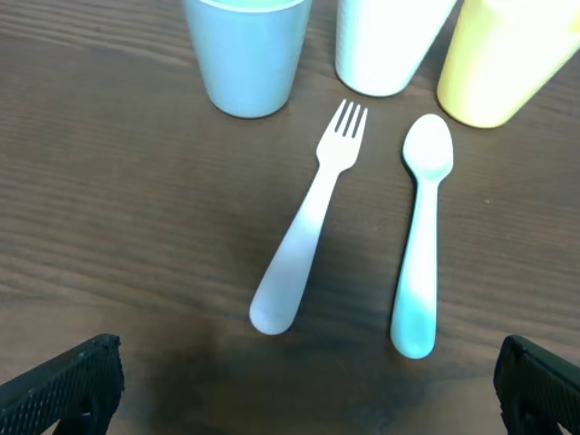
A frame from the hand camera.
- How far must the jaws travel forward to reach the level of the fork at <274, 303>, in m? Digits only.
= 0.085
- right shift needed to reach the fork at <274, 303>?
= nope
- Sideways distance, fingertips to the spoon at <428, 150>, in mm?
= 81 to the right
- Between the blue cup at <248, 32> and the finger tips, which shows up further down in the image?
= the finger tips
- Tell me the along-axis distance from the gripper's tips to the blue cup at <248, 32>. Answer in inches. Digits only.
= 5.8
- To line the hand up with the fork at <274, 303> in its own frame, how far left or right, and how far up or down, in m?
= 0.013 to the left, 0.051 down
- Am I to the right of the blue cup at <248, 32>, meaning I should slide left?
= yep
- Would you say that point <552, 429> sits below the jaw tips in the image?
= yep
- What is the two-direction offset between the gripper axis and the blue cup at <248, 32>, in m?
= 0.027 to the left, 0.070 up
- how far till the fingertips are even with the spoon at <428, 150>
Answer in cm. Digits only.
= 17.6
